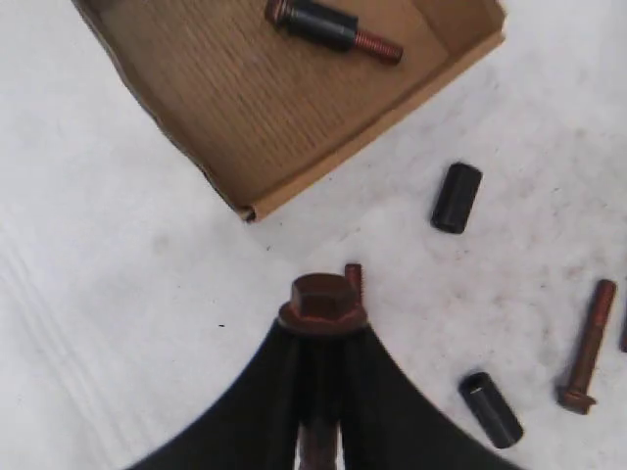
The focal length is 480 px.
The bolt at x=323, y=300 is how far from the camera in mm? Leave out the unit.
101
distance camera the surface at x=84, y=406
Measure in mm. Leave out the unit.
222
what depth is the sleeve at x=458, y=198 at
Measure in mm. Leave out the unit.
250
From this vantage point, how far off is the surface at x=183, y=323 in mm? Leave out the unit.
233
Depth of the surface at x=363, y=125 from the viewer in mm? Leave out the unit.
259
Measure the sleeve at x=458, y=198 to the surface at x=363, y=125, straight line. Measure in mm. Leave out the unit.
62
